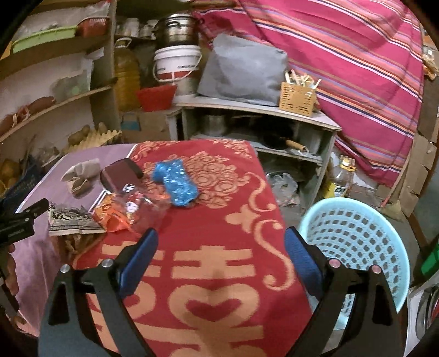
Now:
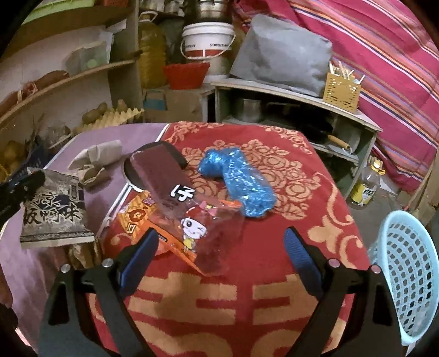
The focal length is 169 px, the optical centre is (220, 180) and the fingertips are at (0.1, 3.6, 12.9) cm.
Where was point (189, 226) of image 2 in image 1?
[129, 206]
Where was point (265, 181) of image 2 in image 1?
[190, 180]
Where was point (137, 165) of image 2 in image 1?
[106, 174]
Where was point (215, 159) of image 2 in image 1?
[160, 168]
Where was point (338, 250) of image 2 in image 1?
[252, 231]
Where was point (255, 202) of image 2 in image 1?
[181, 194]
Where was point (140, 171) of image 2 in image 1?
[108, 178]
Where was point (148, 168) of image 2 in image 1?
[113, 176]
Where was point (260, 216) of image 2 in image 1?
[186, 205]
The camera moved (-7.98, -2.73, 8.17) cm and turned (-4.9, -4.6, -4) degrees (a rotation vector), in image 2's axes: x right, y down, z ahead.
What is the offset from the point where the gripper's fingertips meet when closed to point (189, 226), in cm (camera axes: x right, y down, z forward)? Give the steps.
Same point in image 1: (129, 206)
Lens distortion: too large to triangulate
Estimated depth ≈ 12.6 cm
Right of the camera ≈ -2.4 cm
Down from the camera ≈ 3.6 cm
Offset = (right, down, depth) - fingertips = (-2.4, 3.6, 12.6) - (0.1, 3.6, 12.9) = (-2.5, 0.0, -0.3) cm
Between the fingers? maybe
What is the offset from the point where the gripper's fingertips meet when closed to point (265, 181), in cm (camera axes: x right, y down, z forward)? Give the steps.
Same point in image 1: (190, 180)
Lens distortion: small
With the camera's turn undone = (190, 180) rotated by (4.9, 4.6, 4) degrees = (204, 164)
Shift in x = 204 - 265 = -61 px
Pixels from centre = 204 - 220 = -16 px
Depth = (focal length · move right - pixels from centre · move ahead) / shift = (169 · (-7.98) - (-16) · 8.17) / (-61) = (-1348.62 - (-130.72)) / (-61) = -1217.9 / (-61) = 20.0 cm
Right of the camera = (x - centre x) · depth / focal length = (265 - 220) · 20.0 / 169 = 5.3 cm
Down from the camera = (y - centre y) · depth / focal length = (181 - 180) · 20.0 / 169 = 0.1 cm
Offset = (right, down, depth) - fingertips = (5.3, 0.1, 20.0) - (0.1, 3.6, 12.9) = (5.2, -3.5, 7.1) cm
Between the fingers? no
